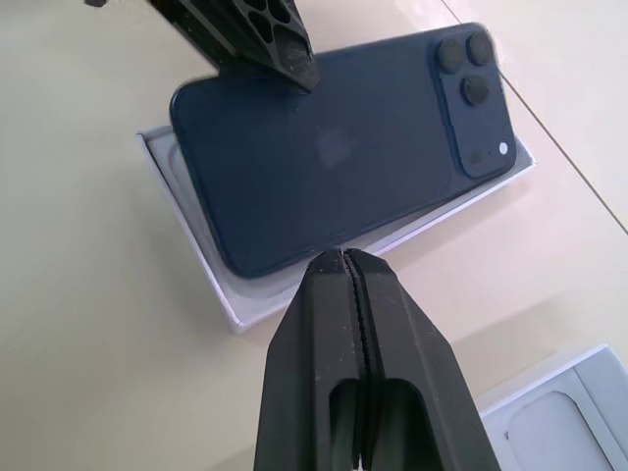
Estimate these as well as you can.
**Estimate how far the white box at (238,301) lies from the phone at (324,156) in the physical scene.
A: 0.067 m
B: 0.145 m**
A

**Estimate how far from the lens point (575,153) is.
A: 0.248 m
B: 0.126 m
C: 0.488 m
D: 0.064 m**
A

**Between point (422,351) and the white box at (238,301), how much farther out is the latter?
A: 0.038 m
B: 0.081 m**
B

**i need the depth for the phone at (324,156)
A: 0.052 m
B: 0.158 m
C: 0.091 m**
B

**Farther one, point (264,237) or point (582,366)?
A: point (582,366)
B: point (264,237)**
A

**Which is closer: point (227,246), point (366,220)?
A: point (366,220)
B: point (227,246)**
B

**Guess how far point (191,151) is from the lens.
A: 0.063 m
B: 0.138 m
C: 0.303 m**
B

